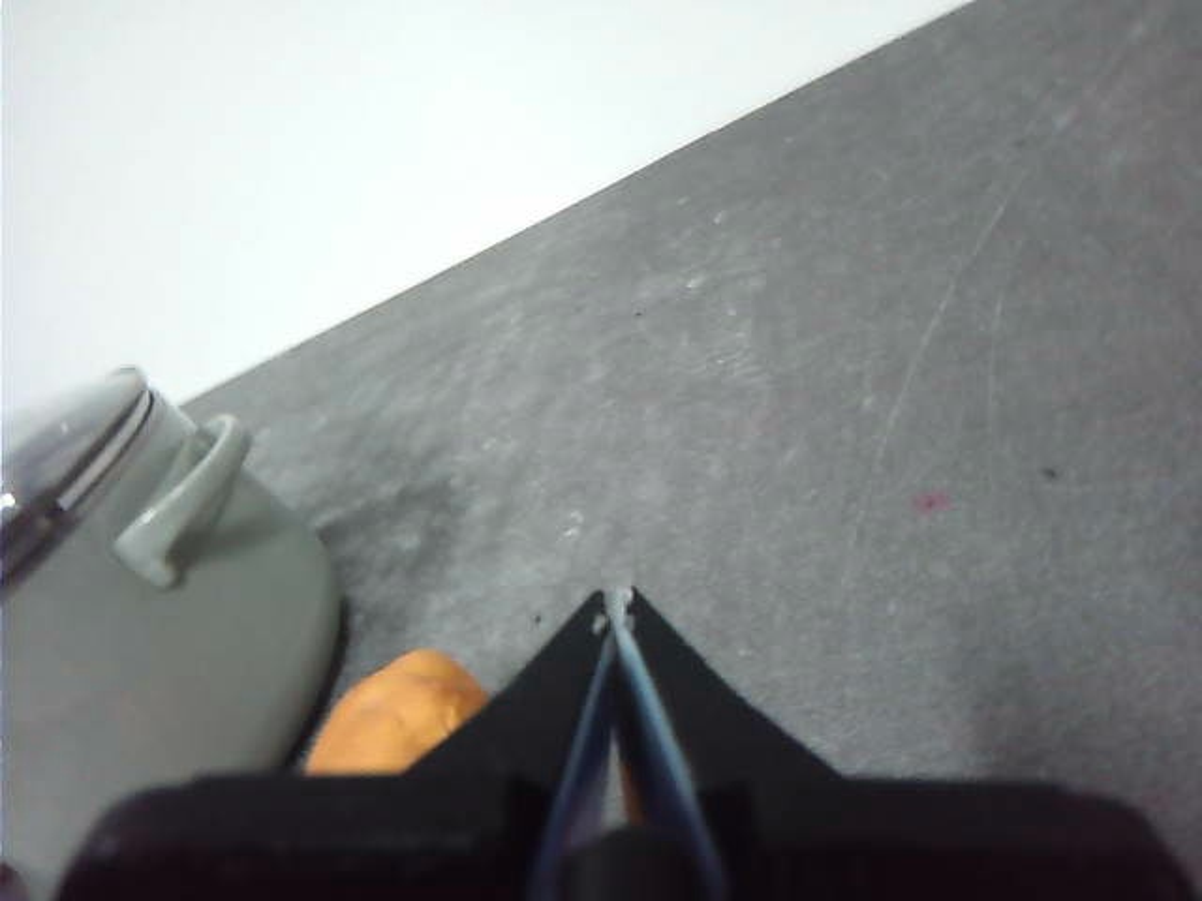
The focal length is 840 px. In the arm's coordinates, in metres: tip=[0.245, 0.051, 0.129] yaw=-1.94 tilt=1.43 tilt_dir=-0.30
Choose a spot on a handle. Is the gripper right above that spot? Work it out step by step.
Handle: at (147, 539)
Going straight down, the gripper lands: below the image
Error right in the image ≈ -0.180 m
Error up in the image ≈ 0.134 m
Image right, in the arm's axes = (cos(yaw), sin(yaw)) = (cos(-1.94), sin(-1.94)) = (-0.361, -0.933)
Image up, in the arm's axes = (-sin(yaw), cos(yaw)) = (0.933, -0.361)
Move = error right × image right + error up × image up = -0.180 × (-0.361, -0.933) + 0.134 × (0.933, -0.361) = (0.190, 0.120) m
Target = tip + move = (0.245, 0.051) + (0.190, 0.120) = (0.435, 0.171) m
Length of the move = √(0.190² + 0.120²) = 0.225 m
Lined up (within 0.02 m)? 0.225 ≥ 0.02, so no
